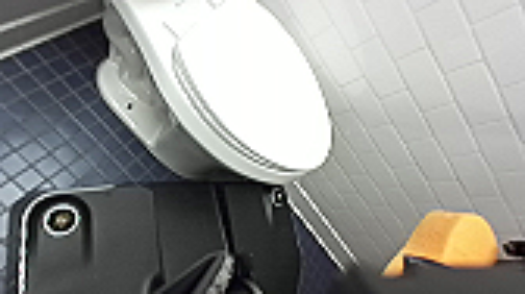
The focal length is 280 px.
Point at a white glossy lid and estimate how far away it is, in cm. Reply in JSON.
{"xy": [242, 60], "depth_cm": 62.6}
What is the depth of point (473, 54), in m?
0.581
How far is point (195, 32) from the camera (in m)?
0.563
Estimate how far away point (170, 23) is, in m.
0.569
